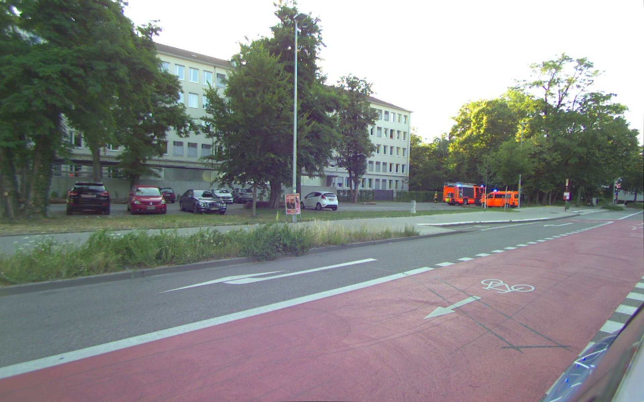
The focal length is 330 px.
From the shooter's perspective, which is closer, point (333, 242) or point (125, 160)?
point (333, 242)

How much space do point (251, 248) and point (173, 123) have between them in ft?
94.6

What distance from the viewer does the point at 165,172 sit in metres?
34.3

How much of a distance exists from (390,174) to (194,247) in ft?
198

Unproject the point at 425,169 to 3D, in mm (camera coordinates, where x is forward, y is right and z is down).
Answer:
(61773, 19975, -4951)

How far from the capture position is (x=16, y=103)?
10.3 meters

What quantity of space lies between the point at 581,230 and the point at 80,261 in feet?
61.4

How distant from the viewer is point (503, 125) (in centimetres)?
5866

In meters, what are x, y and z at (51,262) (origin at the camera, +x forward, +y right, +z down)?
(5.79, -4.63, 1.10)

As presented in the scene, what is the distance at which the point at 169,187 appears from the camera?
3003 centimetres

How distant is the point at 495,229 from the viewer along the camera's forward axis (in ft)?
50.3

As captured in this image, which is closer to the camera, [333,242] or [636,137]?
[333,242]

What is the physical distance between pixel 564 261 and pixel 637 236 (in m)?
8.76

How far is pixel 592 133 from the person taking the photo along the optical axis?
44.8m

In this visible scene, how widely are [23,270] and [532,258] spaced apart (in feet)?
34.3

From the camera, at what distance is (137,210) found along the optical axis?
17857mm

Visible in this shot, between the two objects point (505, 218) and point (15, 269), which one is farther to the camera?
point (505, 218)

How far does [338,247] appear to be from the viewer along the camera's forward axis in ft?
31.6

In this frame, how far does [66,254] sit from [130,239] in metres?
1.12

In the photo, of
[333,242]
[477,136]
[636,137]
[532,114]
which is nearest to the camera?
[333,242]

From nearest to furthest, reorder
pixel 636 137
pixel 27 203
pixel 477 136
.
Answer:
pixel 27 203 → pixel 636 137 → pixel 477 136

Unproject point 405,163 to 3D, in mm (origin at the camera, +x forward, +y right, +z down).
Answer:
(67943, 17937, -6653)

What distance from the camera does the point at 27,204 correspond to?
519 inches
